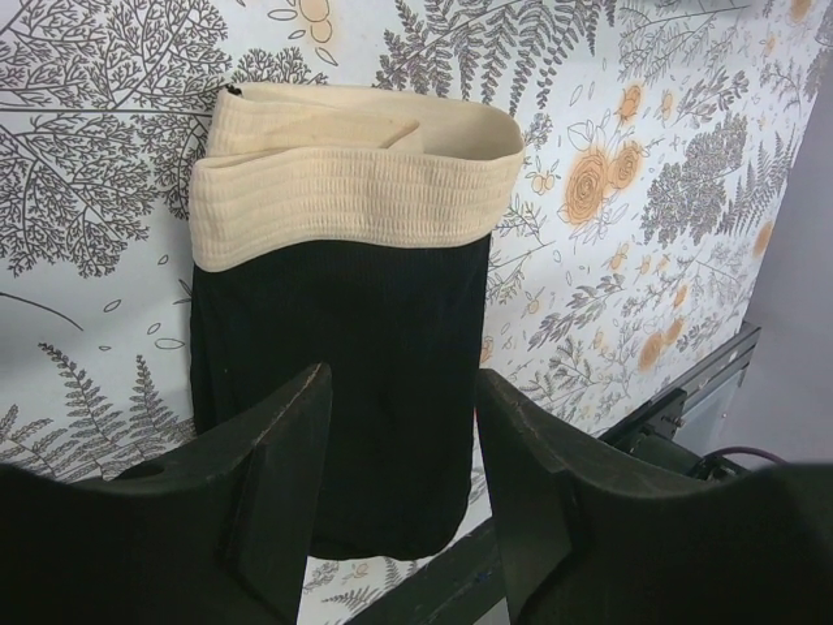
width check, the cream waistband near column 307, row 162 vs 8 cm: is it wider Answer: no
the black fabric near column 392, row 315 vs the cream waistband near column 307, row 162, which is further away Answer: The black fabric, I'd say.
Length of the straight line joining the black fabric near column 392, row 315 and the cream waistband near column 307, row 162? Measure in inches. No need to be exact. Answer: Straight line: 3 in.
